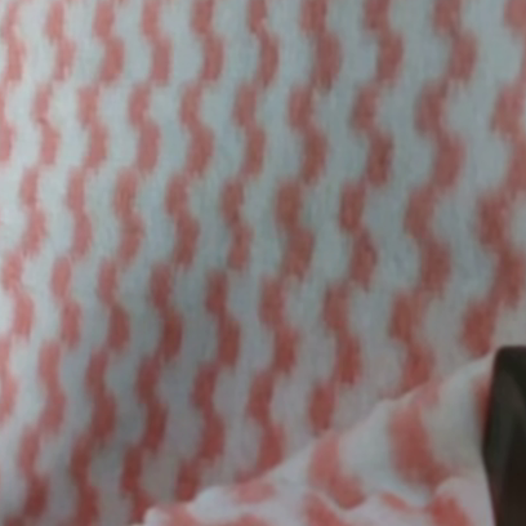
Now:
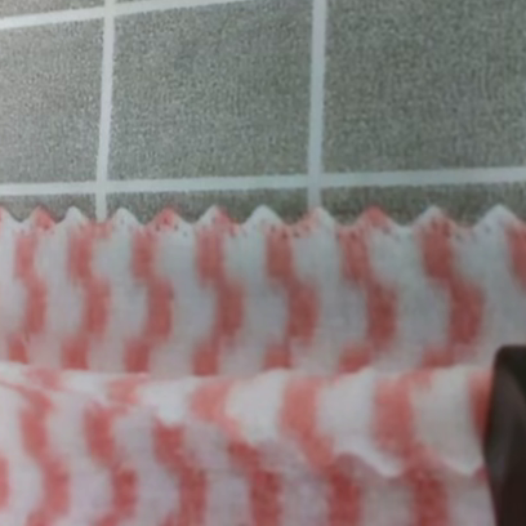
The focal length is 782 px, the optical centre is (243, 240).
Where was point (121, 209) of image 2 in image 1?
out of view
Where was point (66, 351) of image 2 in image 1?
[305, 1]
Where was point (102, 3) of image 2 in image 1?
out of view
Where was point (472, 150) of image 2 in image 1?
out of view
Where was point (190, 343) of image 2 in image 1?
out of view
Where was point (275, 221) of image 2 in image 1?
out of view
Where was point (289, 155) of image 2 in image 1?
out of view
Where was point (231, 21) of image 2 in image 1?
out of view
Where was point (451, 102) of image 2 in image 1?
out of view
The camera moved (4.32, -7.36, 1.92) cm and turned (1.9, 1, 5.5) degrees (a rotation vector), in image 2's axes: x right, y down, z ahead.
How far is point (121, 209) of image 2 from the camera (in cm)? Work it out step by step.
Match in image 1: out of view, so can't triangulate
Depth by eye ≈ 16.4 cm
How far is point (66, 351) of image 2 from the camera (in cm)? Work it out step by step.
Match in image 1: (305, 1)
Lens distortion: small
Corrected for the turn = (305, 1) rotated by (-1.9, -1, -5.5) degrees = (269, 25)
Shift in y = 25 - 351 = -326 px
Pixels from centre = 25 - 240 = -215 px
Depth = (focal length * move down - pixels from centre * move ahead) / shift = (782 * (-7.36) - (-215) * 1.92) / (-326) = (-5755.52 - (-412.8)) / (-326) = -5342.72 / (-326) = 16.4 cm
